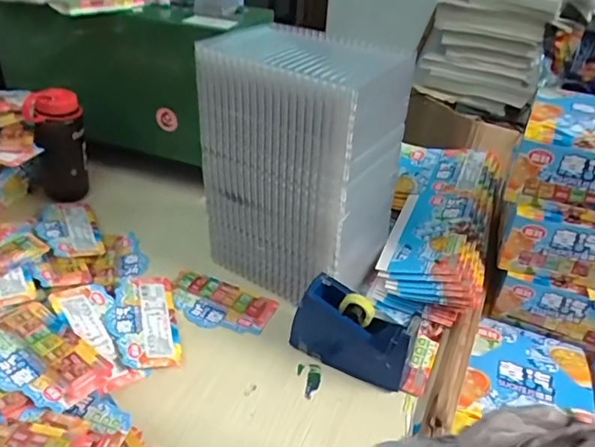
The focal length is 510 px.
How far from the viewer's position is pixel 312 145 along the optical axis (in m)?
0.524

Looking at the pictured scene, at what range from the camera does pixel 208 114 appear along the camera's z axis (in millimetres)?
581

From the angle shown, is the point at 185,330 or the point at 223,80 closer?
the point at 223,80

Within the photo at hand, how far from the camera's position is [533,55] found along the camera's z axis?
187.5cm

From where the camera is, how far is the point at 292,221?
1.925 feet

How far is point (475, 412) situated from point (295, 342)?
215mm

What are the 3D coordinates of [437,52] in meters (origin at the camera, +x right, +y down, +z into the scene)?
(0.550, -0.672, 2.033)

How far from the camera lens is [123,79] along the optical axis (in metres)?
0.924

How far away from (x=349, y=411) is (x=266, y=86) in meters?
0.350

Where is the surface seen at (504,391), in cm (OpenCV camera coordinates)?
(24.1, 19.5, 60.0)

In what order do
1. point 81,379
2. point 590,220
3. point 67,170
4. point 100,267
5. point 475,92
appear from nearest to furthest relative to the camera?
point 81,379 < point 590,220 < point 100,267 < point 67,170 < point 475,92

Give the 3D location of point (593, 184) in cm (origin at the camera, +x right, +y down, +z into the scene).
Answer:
(33.9, -4.5, 59.1)

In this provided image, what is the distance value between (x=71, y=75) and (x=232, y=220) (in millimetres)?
527

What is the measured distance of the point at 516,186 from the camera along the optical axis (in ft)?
2.062

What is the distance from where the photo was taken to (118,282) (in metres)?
0.670

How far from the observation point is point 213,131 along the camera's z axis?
0.589m

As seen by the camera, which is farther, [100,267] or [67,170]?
[67,170]

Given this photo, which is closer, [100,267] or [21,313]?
[21,313]

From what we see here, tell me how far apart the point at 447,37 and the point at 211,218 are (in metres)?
1.675

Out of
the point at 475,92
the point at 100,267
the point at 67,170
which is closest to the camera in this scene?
the point at 100,267

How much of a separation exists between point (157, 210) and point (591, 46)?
1511 millimetres

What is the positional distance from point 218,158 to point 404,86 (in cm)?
22.9

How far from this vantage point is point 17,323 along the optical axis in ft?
1.759
